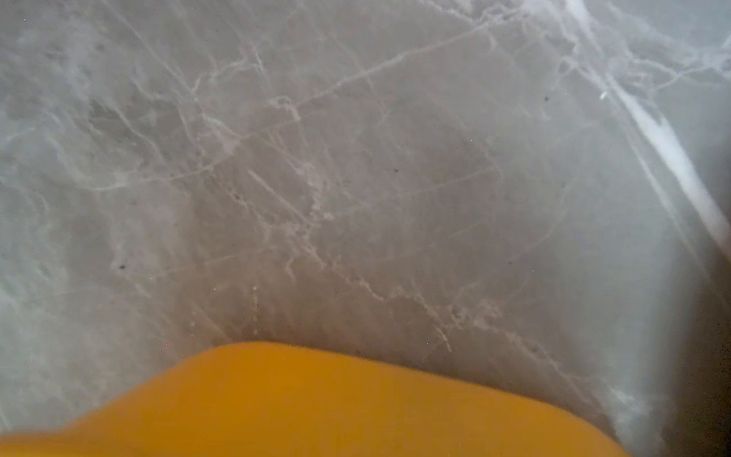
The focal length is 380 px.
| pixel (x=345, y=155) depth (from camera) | 10.5 centimeters. |
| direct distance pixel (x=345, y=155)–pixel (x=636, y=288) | 8.3 centimeters. |
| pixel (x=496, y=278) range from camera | 10.0 centimeters. |
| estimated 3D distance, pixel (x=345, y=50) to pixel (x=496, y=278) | 7.0 centimeters. |
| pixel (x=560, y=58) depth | 9.0 centimeters. |
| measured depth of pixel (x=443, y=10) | 9.5 centimeters. |
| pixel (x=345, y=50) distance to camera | 10.2 centimeters. |
